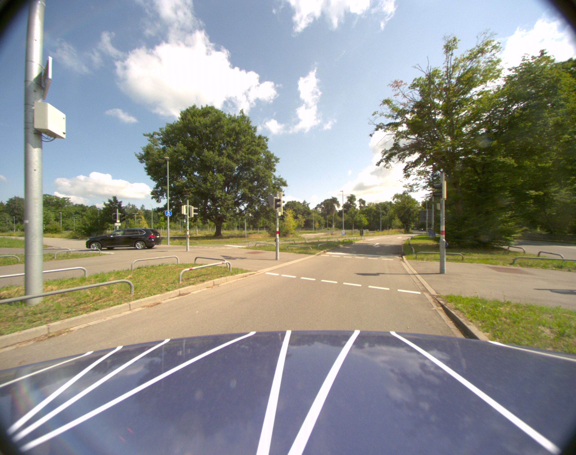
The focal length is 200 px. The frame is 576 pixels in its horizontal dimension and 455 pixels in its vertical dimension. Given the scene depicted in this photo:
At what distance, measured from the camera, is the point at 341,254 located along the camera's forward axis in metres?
14.0

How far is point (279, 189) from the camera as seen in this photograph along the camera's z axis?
98.9 feet

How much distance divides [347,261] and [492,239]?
9872 mm

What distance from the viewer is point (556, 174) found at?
22.5 metres

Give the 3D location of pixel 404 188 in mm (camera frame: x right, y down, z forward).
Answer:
(11517, -4156, 20243)

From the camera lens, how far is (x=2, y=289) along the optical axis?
5696 millimetres

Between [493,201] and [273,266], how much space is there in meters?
15.3

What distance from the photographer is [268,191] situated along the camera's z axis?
3064 centimetres

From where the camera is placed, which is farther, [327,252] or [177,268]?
[327,252]

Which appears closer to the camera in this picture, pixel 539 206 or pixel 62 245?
pixel 62 245

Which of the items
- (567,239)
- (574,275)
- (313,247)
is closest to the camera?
(574,275)

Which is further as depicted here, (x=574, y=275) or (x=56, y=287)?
(x=574, y=275)

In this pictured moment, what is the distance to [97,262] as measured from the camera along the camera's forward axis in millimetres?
10149

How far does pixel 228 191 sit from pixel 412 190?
2468cm

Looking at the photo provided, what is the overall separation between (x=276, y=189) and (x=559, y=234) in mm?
38719

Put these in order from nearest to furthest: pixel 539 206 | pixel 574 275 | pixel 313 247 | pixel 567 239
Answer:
pixel 574 275 < pixel 313 247 < pixel 567 239 < pixel 539 206

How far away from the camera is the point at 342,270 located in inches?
340

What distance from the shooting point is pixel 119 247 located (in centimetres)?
1551

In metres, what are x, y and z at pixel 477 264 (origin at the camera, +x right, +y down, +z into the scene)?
(8.76, 1.62, 9.41)

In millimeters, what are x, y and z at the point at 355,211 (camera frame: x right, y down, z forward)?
(14809, -4106, 44905)

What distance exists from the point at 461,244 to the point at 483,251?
45.3 inches

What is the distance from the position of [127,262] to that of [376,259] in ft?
42.8

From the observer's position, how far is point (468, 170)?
17397mm
